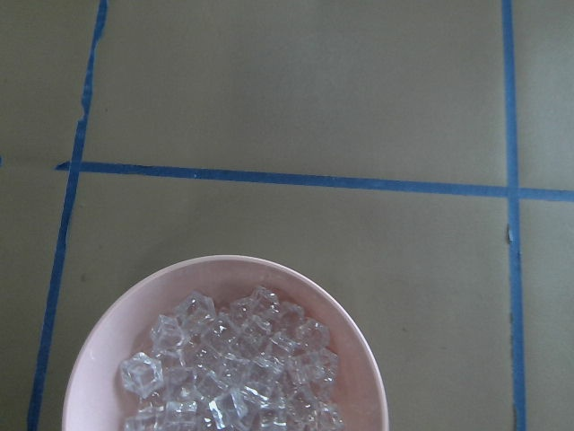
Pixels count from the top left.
Q: For this image, is the spot at pixel (x=56, y=127) less than 50 centimetres away from the camera? (Y/N)
A: Y
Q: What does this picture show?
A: It shows a pale pink bowl of clear, faceted pieces on a brownish-grey surface marked with blue lines.
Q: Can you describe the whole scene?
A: A round, pale pink container filled with clear, chunky pieces sits near the bottom of the view, partly cut off by the edge. The surface under it is a plain brownish-grey, crossed by blue lines that form a grid. The rest of the surface in view is mostly empty, and the lighting is dim.
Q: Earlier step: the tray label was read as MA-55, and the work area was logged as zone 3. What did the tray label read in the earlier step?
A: The tray label read MA-55.
Q: The ice at (x=234, y=367) is how far from the camera? Give it in centimetres. Number only.
A: 30.9
